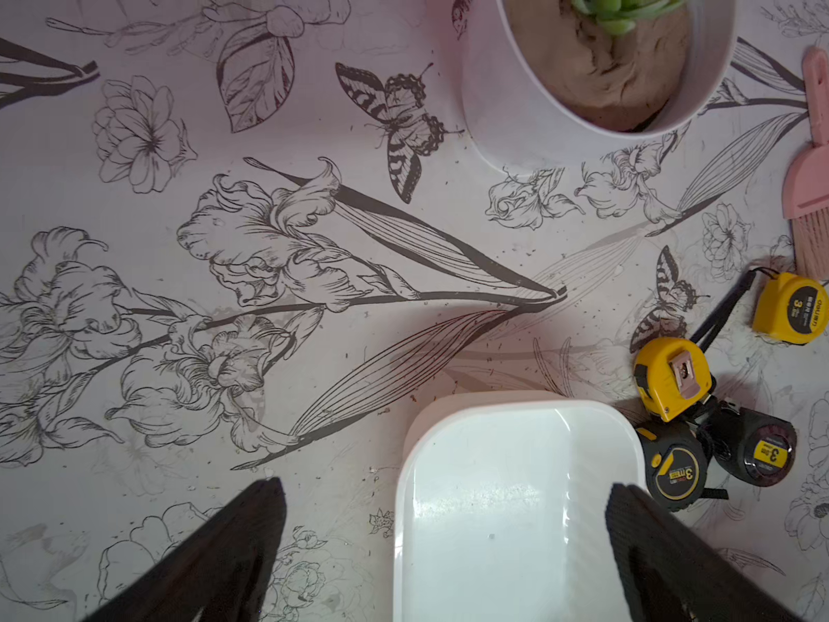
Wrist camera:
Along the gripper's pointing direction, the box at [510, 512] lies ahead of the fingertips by 118 millimetres.
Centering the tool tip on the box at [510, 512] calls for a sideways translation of 49 millimetres right.
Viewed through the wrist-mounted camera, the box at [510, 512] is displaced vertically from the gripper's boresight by 178 millimetres down.
